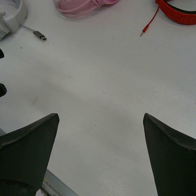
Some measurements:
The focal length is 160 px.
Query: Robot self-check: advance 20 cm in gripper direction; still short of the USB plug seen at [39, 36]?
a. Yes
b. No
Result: a
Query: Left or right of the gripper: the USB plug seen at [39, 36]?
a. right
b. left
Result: b
